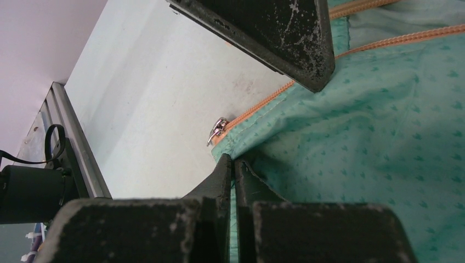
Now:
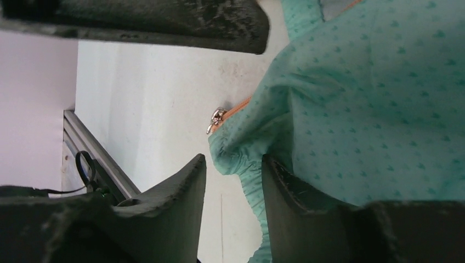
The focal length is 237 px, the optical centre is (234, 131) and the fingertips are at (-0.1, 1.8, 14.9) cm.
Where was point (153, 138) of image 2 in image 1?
[141, 132]
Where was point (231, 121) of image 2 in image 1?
[237, 133]
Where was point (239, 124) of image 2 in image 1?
[246, 139]
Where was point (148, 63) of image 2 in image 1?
[162, 59]
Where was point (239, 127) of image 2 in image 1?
[245, 143]
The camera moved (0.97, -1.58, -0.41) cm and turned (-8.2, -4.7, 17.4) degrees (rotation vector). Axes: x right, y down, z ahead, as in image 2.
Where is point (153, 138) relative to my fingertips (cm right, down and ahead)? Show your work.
Match in image 1: (141, 132)
Lens distortion: small
Without the rotation = (141, 132) rotated by (8.2, 4.7, -17.4) degrees = (162, 123)
Disparity in y = 123 − 138 = -15 px
Pixels from centre = 123 − 131 = -8 px
Depth = (focal length × move down − pixels from centre × move ahead) ÷ disparity = (237 × (-1.58) − (-8) × (-0.41)) ÷ (-15) = (-374.46 − 3.28) ÷ (-15) = -377.74 ÷ (-15) = 25.2 cm
Right of the camera = (x − centre x) × depth ÷ focal length = (153 − 234) × 25.2 ÷ 237 = -8.6 cm
Down from the camera = (y − centre y) × depth ÷ focal length = (138 − 131) × 25.2 ÷ 237 = 0.7 cm
From the fingertips = (right, down, depth) − fingertips = (-8.6, 0.7, 25.2) − (-0.1, 1.8, 14.9) = (-8.5, -1.1, 10.3) cm
Between the fingers? no
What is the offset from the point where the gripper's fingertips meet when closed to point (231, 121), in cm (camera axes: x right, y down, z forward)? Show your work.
Match in image 1: (237, 133)
Lens distortion: small
Without the rotation = (237, 133) rotated by (8.2, 4.7, -17.4) degrees = (252, 95)
Disparity in y = 95 − 121 = -26 px
Pixels from centre = 95 − 131 = -36 px
Depth = (focal length × move down − pixels from centre × move ahead) ÷ disparity = (237 × (-1.58) − (-36) × (-0.41)) ÷ (-26) = (-374.46 − 14.76) ÷ (-26) = -389.22 ÷ (-26) = 15.0 cm
Right of the camera = (x − centre x) × depth ÷ focal length = (231 − 234) × 15.0 ÷ 237 = -0.2 cm
Down from the camera = (y − centre y) × depth ÷ focal length = (121 − 131) × 15.0 ÷ 237 = -0.6 cm
From the fingertips = (right, down, depth) − fingertips = (-0.2, -0.6, 15.0) − (-0.1, 1.8, 14.9) = (-0.1, -2.4, 0.1) cm
Between the fingers? no
